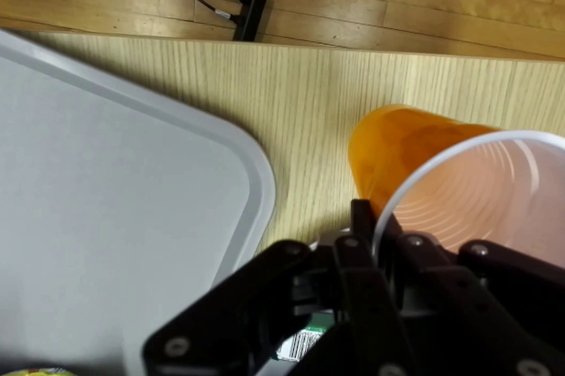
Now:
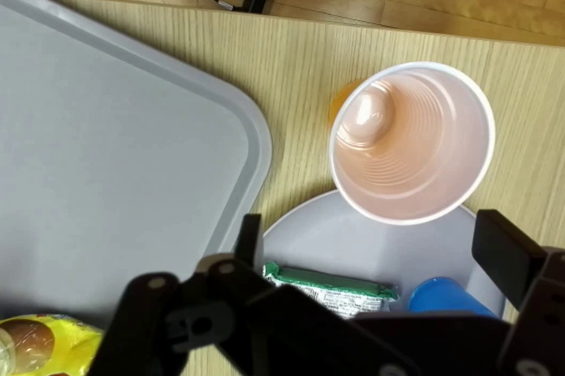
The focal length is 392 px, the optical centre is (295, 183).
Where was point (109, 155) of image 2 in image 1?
[99, 200]
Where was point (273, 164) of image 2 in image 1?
[277, 202]
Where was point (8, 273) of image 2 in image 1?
out of view
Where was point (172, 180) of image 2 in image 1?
[168, 224]
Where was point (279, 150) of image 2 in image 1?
[284, 187]
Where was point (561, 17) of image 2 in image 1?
out of view
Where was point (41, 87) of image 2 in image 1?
[20, 132]
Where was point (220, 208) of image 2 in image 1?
[221, 251]
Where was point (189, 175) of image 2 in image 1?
[186, 218]
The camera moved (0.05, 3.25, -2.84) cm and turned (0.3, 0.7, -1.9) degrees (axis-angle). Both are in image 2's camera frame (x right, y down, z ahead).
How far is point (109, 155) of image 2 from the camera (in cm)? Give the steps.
In image 1: (99, 200)
Lens distortion: small
Without the rotation = (99, 200) rotated by (-0.3, -0.7, 1.9) degrees = (92, 196)
Parallax in y = 196 − 155 = 41 px
Pixels from centre = 196 − 183 = 13 px
Depth = (focal length × move down − pixels from centre × move ahead) ÷ parallax = (392 × 3.25 − 13 × (-2.84)) ÷ 41 = (1274 − (-36.92)) ÷ 41 = 1310.92 ÷ 41 = 32.0 cm
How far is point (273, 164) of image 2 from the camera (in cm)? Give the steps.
In image 1: (277, 202)
Lens distortion: small
Without the rotation = (277, 202) rotated by (-0.3, -0.7, 1.9) degrees = (272, 203)
Parallax in y = 203 − 164 = 39 px
Pixels from centre = 203 − 183 = 20 px
Depth = (focal length × move down − pixels from centre × move ahead) ÷ parallax = (392 × 3.25 − 20 × (-2.84)) ÷ 39 = (1274 − (-56.8)) ÷ 39 = 1330.8 ÷ 39 = 34.1 cm
